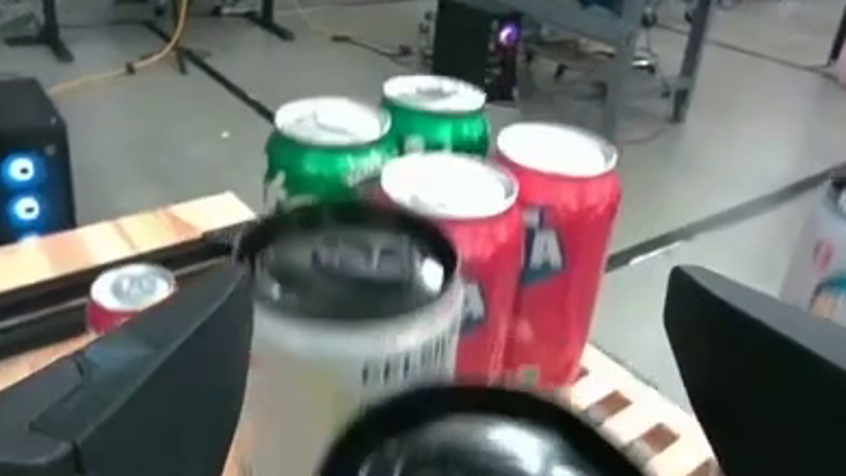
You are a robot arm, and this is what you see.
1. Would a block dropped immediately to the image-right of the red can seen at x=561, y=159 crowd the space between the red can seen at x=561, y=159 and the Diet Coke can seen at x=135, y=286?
no
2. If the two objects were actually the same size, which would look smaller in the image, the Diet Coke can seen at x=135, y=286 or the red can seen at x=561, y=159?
the Diet Coke can
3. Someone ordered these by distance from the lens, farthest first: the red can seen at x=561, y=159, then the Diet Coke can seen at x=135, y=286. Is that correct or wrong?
wrong
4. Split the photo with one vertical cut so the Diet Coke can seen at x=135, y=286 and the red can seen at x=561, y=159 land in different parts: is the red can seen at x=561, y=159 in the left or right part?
right
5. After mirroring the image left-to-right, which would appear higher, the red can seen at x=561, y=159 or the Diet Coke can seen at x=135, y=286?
the red can
